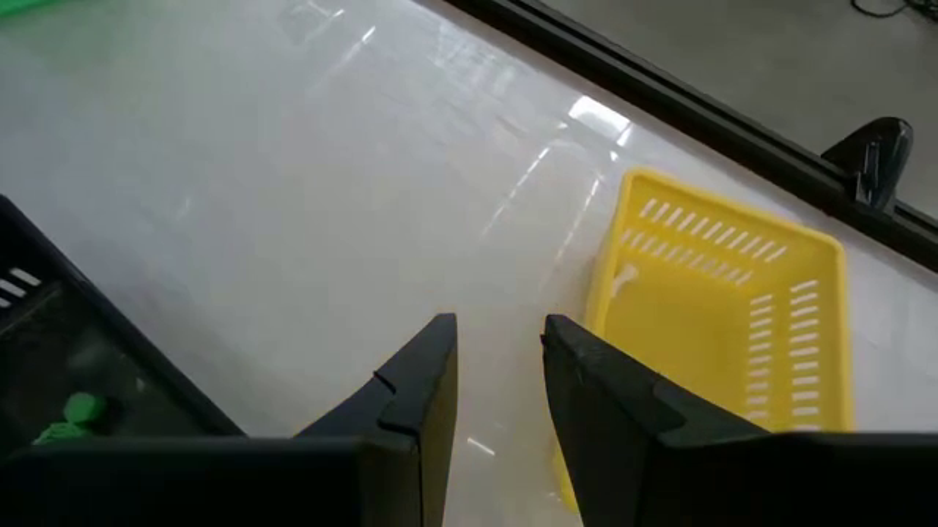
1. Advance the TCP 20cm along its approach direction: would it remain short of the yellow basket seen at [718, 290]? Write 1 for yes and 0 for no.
0
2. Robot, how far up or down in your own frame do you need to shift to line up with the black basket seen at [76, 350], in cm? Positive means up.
-5.7
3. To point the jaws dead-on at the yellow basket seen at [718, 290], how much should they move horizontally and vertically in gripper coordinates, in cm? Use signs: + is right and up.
(13.0, -5.4)
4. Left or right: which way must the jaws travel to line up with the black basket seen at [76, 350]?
left
